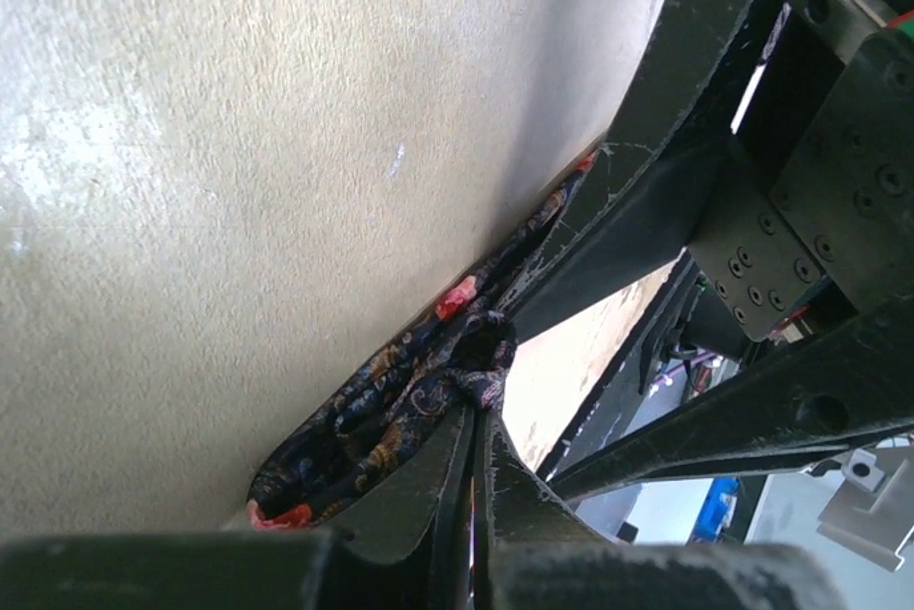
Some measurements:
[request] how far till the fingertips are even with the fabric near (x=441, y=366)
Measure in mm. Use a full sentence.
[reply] To be level with the fabric near (x=441, y=366), the gripper must still advance 12 mm.
